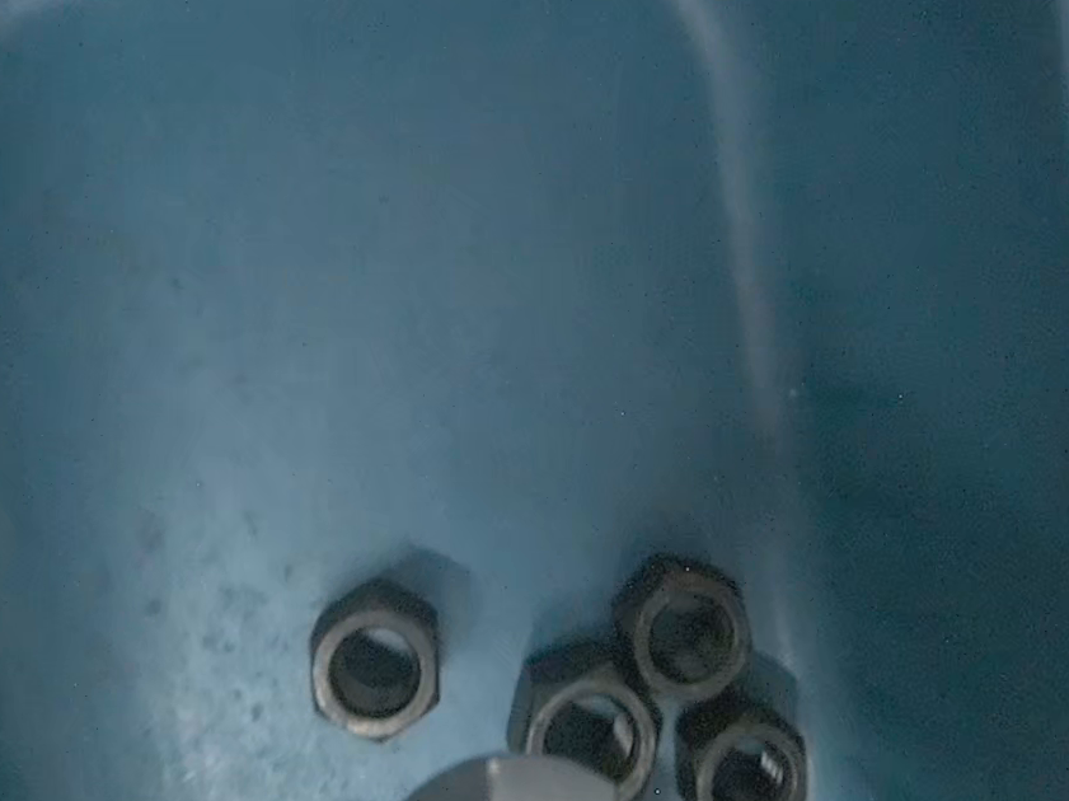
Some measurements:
object width the shiny silver nut at (x=679, y=614): 0.02 metres
the black nut at (x=586, y=721) depth estimate: 0.15 metres
